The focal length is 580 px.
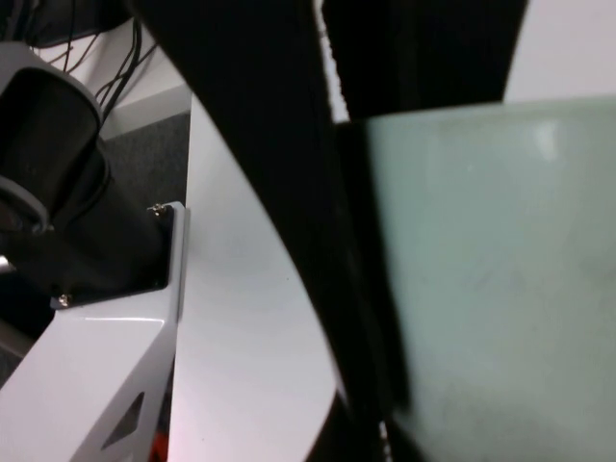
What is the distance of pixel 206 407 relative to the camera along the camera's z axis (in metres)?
0.390

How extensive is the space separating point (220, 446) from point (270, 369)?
5.7 cm

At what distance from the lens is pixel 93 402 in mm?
427

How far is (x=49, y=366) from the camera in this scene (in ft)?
1.484

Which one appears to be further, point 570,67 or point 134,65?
point 134,65

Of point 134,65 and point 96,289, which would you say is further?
point 134,65

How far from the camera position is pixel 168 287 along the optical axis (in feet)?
1.476

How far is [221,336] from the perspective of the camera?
0.418 metres

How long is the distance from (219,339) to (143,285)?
8.2cm

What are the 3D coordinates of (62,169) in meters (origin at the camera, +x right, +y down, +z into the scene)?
(-0.142, -0.041, 0.349)

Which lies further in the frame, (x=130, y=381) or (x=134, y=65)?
(x=134, y=65)

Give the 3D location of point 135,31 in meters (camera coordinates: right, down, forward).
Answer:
(-0.197, -0.247, 0.701)

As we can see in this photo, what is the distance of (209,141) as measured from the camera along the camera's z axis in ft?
1.775

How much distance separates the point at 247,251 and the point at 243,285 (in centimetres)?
3.0

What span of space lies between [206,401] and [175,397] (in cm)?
2.5

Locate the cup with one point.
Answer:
(500, 270)

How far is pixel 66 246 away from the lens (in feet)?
1.332

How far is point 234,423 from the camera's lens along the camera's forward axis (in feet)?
1.239
